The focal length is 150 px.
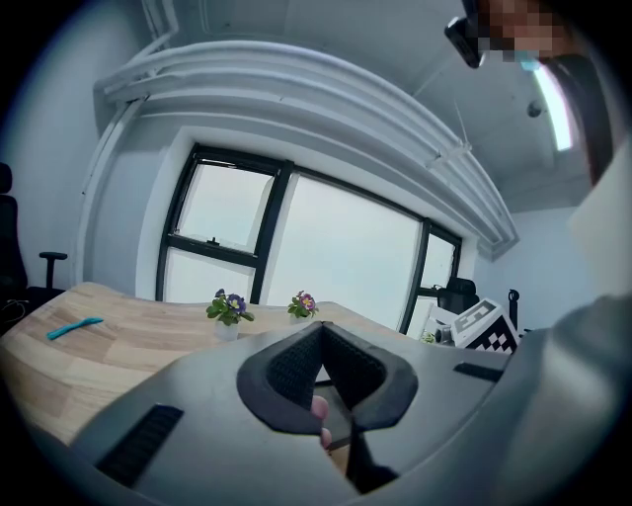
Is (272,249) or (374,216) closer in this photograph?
(272,249)

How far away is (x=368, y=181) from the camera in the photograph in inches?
45.94

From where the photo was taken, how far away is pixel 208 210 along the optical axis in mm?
1075

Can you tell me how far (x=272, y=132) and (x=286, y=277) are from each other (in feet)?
3.69

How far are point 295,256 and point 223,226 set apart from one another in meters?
0.66

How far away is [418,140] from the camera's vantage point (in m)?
0.79

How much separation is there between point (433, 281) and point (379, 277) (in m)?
0.86

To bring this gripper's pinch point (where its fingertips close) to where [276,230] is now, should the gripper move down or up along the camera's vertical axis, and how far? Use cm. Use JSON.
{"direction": "up", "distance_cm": 22.5}

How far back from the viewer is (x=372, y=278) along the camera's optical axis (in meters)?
1.43

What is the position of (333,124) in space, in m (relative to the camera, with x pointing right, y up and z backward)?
(0.114, 0.929, -0.885)

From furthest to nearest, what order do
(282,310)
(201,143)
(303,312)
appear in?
(201,143), (282,310), (303,312)

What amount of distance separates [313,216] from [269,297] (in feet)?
2.62

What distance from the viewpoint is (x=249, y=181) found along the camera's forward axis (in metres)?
1.13

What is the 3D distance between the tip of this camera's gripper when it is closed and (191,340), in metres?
0.45

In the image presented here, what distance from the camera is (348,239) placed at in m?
1.35

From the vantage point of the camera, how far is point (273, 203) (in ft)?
3.64

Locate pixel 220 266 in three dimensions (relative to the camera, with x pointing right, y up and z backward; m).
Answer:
(-0.797, -0.122, -1.099)

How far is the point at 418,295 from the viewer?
4.902 feet

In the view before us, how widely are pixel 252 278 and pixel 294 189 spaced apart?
2.728 ft

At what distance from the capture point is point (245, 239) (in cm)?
115.6

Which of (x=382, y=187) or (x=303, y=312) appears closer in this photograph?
(x=303, y=312)

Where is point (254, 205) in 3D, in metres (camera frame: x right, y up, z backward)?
(-0.527, 0.388, -1.157)

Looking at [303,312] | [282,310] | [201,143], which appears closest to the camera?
[303,312]

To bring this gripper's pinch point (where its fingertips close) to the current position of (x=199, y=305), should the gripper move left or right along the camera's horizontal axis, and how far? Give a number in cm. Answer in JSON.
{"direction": "left", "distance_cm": 48.1}

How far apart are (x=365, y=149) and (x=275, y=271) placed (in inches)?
48.85

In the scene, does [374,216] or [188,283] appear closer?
[188,283]

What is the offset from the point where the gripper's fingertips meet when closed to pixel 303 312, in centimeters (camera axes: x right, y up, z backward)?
(-5.9, -17.2, -41.3)
